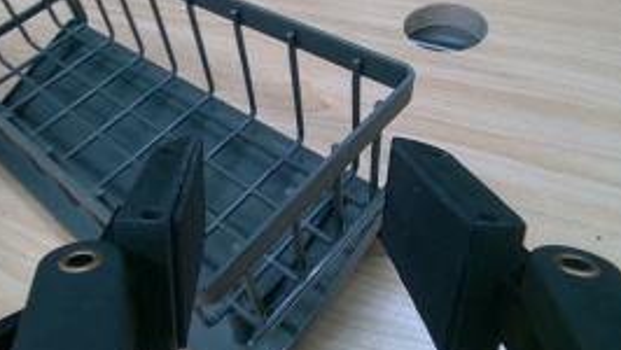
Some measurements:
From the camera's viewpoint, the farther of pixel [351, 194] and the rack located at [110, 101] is the rack located at [110, 101].
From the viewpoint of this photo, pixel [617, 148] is 26 cm away.
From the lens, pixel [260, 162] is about 23 cm away.
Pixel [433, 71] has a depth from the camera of 30 cm.
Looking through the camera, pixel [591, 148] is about 26 cm away.
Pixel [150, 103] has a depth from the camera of 26 cm.
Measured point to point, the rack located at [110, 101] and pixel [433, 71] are 18 cm apart.
